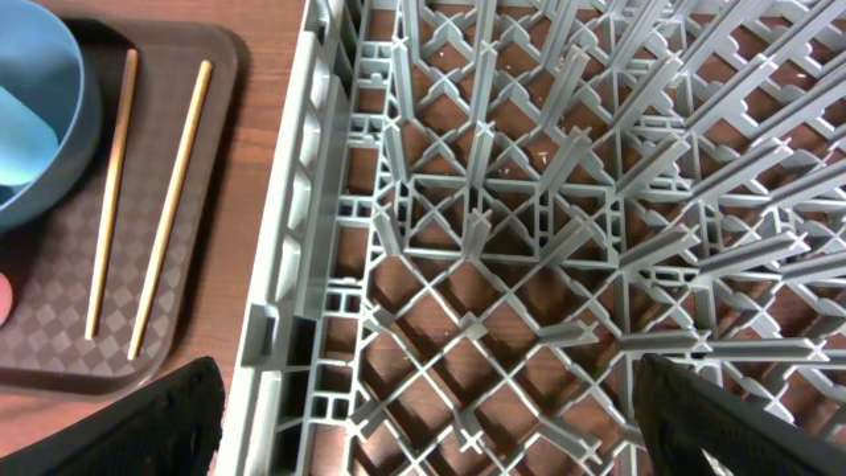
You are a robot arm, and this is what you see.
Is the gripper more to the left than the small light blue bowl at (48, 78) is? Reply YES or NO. NO
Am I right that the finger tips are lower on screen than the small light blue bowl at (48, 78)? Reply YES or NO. YES
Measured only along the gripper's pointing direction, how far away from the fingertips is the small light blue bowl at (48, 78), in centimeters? 30.7 centimeters
